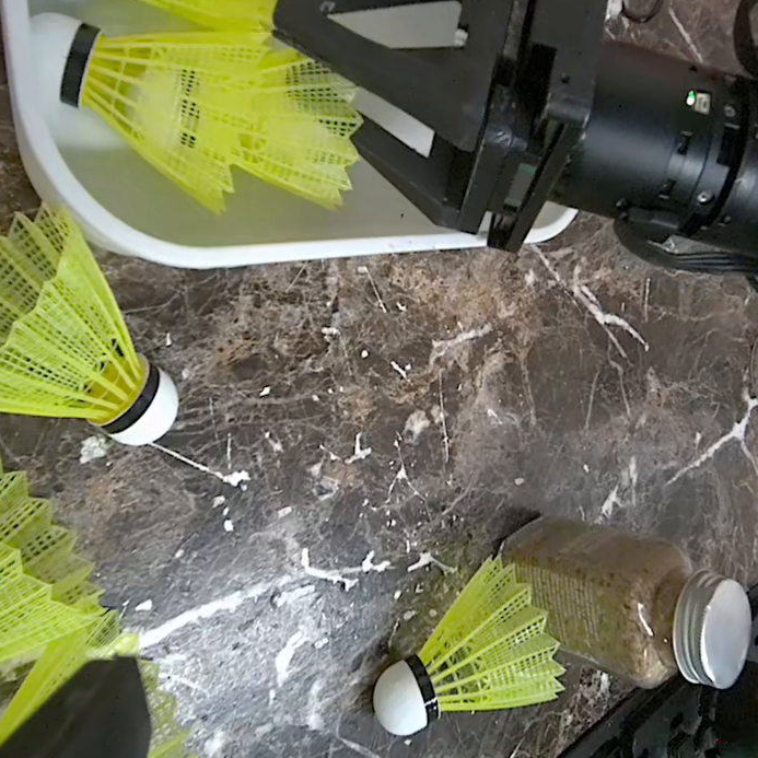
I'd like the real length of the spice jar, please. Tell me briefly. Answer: around 11.9 cm
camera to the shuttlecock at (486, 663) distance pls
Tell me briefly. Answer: Approximately 32.2 cm.
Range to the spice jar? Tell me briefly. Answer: Roughly 31.8 cm from the viewpoint.
